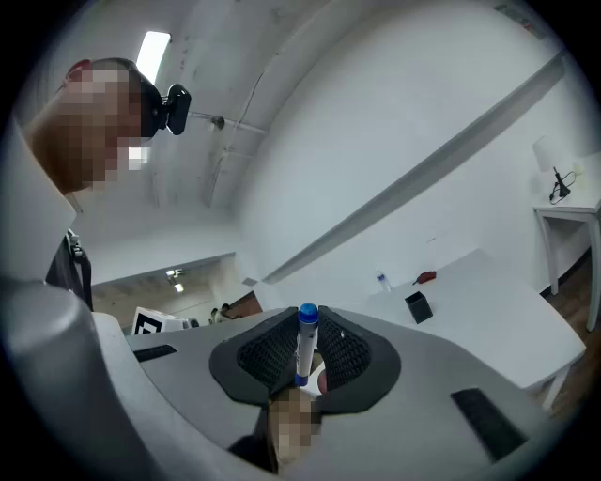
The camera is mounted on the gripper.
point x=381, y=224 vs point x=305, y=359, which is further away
point x=381, y=224
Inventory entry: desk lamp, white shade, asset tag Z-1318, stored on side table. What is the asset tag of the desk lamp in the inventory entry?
Z-1318
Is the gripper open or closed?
Closed on an object
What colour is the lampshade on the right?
White
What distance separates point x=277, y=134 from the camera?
53.6 inches
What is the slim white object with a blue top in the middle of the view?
A marker
